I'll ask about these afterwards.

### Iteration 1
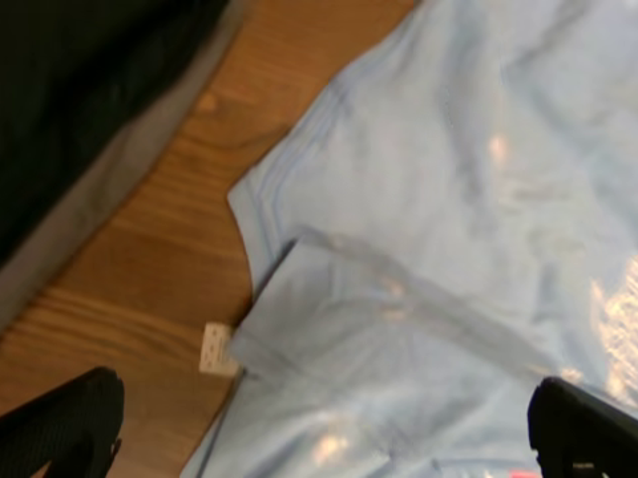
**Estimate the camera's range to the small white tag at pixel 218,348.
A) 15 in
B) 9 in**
B) 9 in


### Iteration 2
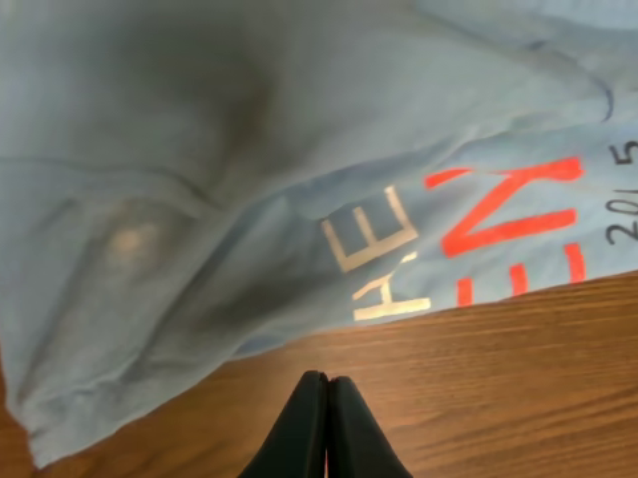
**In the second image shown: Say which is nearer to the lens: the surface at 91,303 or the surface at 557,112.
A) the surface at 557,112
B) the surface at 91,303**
A) the surface at 557,112

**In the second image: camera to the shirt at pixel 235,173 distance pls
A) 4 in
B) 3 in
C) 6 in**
C) 6 in

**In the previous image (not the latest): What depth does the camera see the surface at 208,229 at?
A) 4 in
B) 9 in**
B) 9 in

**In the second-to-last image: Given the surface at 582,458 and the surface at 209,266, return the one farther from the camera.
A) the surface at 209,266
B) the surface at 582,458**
A) the surface at 209,266

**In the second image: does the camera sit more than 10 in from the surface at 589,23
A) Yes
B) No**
B) No

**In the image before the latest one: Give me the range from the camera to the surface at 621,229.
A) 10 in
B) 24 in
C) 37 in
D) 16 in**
A) 10 in

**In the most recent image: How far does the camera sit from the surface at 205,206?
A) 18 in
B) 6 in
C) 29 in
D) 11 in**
B) 6 in

